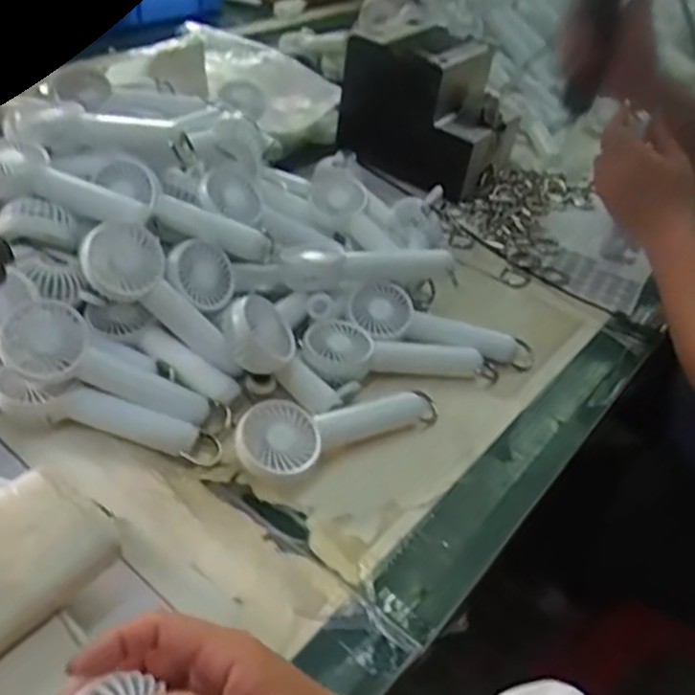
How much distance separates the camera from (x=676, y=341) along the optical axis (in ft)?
2.03

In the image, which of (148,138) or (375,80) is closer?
(148,138)

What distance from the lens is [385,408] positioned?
0.54 meters

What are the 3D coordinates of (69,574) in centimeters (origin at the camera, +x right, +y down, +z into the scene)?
(-14.7, 12.0, 37.2)

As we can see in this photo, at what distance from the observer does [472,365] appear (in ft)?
1.93

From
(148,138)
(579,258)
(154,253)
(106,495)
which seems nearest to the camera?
(106,495)

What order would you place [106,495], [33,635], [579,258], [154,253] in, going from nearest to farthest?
[33,635] < [106,495] < [154,253] < [579,258]

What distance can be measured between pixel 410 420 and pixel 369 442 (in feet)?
0.13

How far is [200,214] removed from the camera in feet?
1.86

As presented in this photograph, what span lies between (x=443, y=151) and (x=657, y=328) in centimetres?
30.0

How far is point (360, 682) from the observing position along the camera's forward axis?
395 millimetres

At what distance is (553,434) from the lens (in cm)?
55.5

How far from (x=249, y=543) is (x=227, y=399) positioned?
0.12 meters

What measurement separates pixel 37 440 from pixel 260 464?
165mm

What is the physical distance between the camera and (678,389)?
2.038ft

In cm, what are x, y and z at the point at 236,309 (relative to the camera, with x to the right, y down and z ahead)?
(-8.1, -2.8, 51.2)

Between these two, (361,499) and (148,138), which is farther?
(148,138)

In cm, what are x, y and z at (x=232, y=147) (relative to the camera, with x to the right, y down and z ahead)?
(-11.0, -19.1, 67.1)

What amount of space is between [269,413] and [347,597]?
13.3 centimetres

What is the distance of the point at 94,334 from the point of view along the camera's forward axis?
0.53 m

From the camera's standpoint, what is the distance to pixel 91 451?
493mm

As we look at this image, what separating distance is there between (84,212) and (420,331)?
0.29 meters
